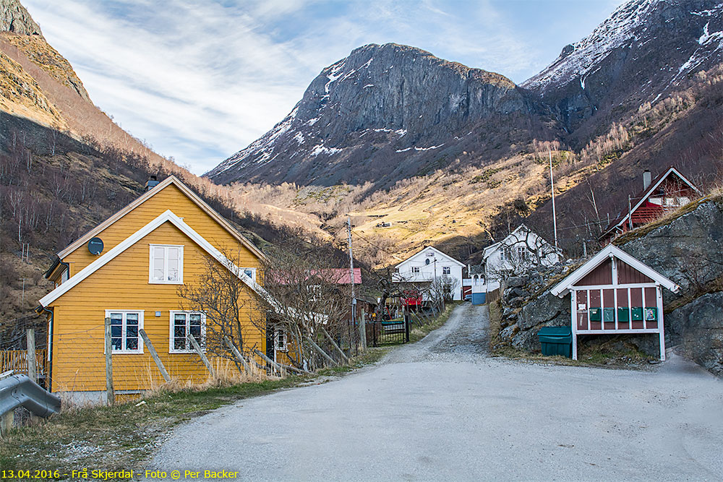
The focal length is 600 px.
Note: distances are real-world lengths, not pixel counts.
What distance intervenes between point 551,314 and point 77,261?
18903mm

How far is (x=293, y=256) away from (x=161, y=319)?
6571 millimetres

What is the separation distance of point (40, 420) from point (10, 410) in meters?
1.05

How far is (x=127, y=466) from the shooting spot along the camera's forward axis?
6.92 metres

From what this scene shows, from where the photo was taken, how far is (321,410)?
35.1ft

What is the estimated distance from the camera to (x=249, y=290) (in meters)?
22.4

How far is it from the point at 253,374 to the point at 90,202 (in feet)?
225

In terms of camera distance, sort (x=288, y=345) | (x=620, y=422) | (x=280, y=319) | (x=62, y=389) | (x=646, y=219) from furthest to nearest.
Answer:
(x=646, y=219), (x=288, y=345), (x=280, y=319), (x=62, y=389), (x=620, y=422)

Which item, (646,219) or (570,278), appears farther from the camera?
(646,219)

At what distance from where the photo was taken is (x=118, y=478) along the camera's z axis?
21.2 feet

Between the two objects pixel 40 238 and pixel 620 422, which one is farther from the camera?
pixel 40 238

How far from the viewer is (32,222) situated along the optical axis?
63.2 metres

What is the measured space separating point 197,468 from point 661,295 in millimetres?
17675

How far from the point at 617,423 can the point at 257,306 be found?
13572 mm

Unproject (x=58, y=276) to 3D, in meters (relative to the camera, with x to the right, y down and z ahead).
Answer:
(-14.03, 1.64, 27.67)

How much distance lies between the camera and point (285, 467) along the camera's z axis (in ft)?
22.5

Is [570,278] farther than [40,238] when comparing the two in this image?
No

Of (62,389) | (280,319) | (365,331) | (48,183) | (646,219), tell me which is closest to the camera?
(62,389)

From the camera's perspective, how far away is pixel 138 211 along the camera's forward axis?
975 inches

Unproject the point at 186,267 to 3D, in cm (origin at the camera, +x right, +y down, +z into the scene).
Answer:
(-676, 101, 2312)

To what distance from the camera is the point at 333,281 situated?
69.4 feet

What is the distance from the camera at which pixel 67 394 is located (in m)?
12.2

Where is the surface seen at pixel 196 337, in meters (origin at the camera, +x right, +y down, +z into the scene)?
(-6.25, 3.64, 22.58)
